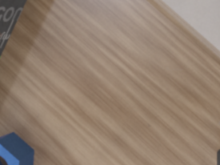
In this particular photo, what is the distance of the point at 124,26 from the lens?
147 mm

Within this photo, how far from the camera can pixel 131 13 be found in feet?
0.476

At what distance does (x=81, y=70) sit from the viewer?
0.159 metres

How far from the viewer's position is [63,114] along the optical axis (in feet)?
0.550

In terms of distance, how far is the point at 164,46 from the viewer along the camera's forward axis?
143 millimetres
